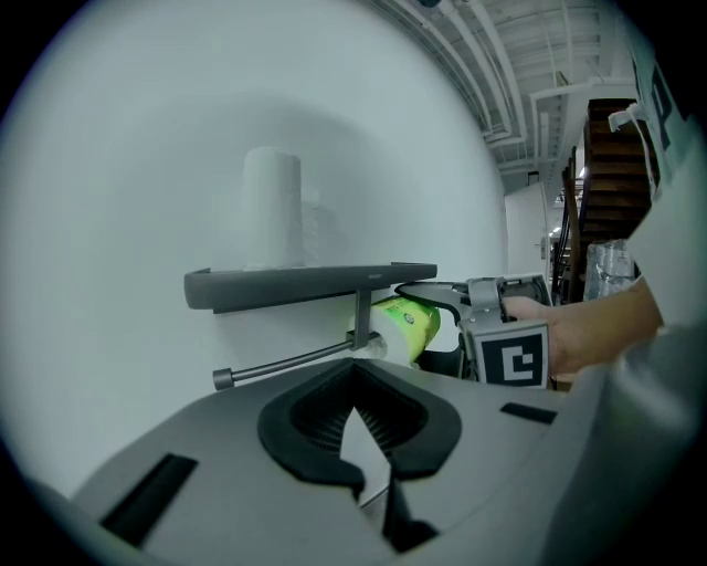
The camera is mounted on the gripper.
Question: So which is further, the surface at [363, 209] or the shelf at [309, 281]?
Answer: the surface at [363, 209]

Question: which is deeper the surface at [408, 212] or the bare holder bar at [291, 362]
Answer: the surface at [408, 212]

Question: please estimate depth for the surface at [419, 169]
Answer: ~34.9 centimeters

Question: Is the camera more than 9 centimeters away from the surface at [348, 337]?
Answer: yes

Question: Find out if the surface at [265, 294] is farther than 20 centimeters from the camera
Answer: no

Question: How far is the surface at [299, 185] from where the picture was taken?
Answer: ~13.4 centimeters

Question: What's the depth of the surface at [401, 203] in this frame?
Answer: ~31.4 centimeters

